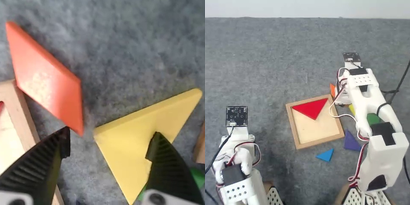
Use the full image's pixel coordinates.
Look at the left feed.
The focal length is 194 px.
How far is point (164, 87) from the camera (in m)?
0.117
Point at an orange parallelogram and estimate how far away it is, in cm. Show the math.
Pixel: (47, 82)
Endpoints: (29, 96), (59, 62)
Size in pixels = √((59 − 29)² + (96 − 62)²) = 45 px
Actual size ≈ 2.7 cm
Depth = focal length × actual size / size in pixels = 194 × 2.7 / 45 = 11.6 cm
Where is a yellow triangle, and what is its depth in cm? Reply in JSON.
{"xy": [143, 134], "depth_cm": 12.4}
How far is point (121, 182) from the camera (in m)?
0.141
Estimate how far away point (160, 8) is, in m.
0.101
